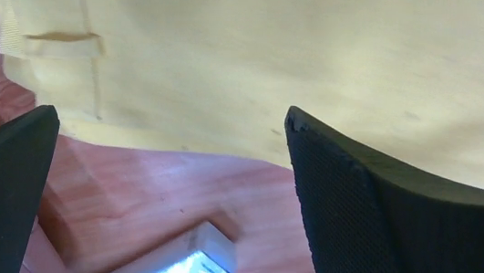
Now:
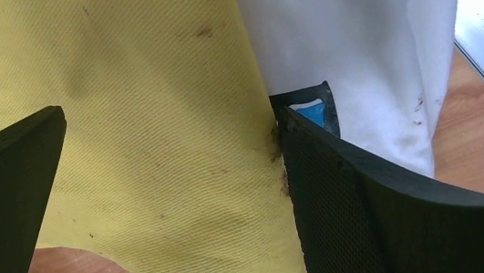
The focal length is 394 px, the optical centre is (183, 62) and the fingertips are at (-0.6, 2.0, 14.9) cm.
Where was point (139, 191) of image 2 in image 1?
[399, 86]
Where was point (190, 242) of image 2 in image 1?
[437, 146]
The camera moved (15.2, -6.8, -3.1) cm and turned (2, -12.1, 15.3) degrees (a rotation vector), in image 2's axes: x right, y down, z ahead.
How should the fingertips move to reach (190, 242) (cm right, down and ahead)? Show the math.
Match in image 1: (437, 146)
Lens distortion: small
Corrected for the turn = (437, 146) rotated by (-2, 12.1, -15.3) degrees = (596, 81)
Parallax in x = 596 - 190 = 406 px
Pixels from centre = 596 - 183 = 413 px
Depth = (focal length * move right - pixels from centre * move ahead) / parallax = (394 * 15.2 - 413 * (-3.1)) / 406 = (5988.8 - (-1280.3)) / 406 = 7269.1 / 406 = 17.9 cm
Right of the camera = (x - centre x) * depth / focal length = (190 - 183) * 17.9 / 394 = 0.3 cm
Down from the camera = (y - centre y) * depth / focal length = (242 - 62) * 17.9 / 394 = 8.2 cm
From the fingertips = (right, down, depth) - fingertips = (0.3, 8.2, 17.9) - (-0.6, 2.0, 14.9) = (0.9, 6.2, 3.0) cm
Would the fingertips close on that exact spot? no
